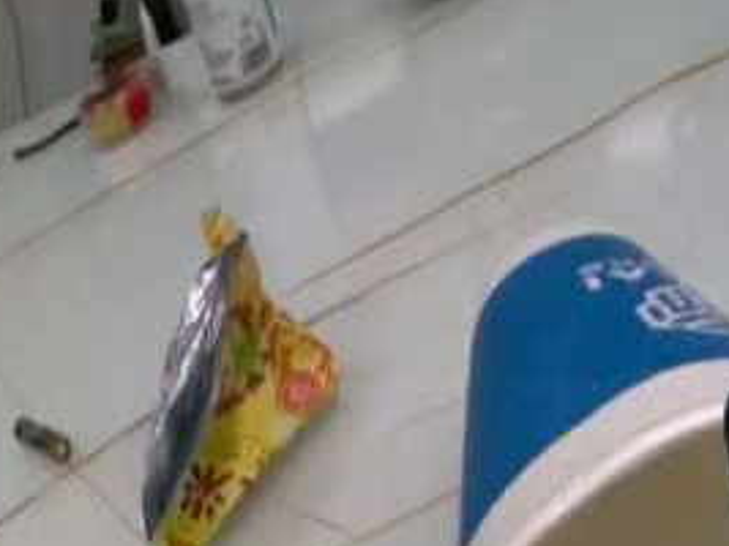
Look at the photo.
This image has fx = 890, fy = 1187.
If I'm looking through this camera, how far away is point (105,217)? A rough figure will do. Tell me briefly.
=> The camera is 23 inches from point (105,217).
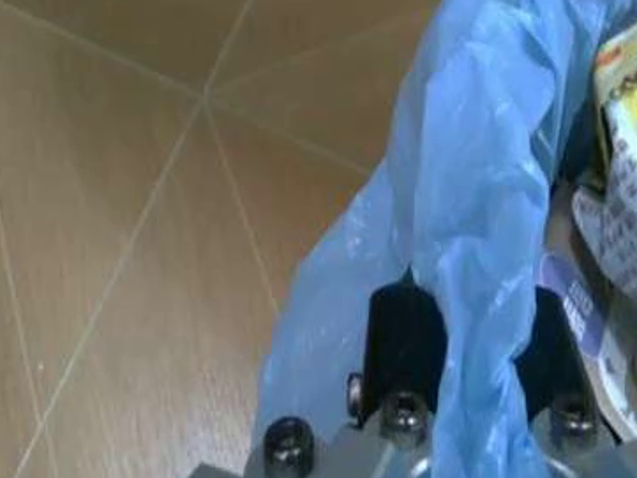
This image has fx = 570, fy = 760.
If I'm looking through this camera, how far away is point (34,411)? A rough figure will do. Tell me briefly.
=> The camera is 14 inches from point (34,411).
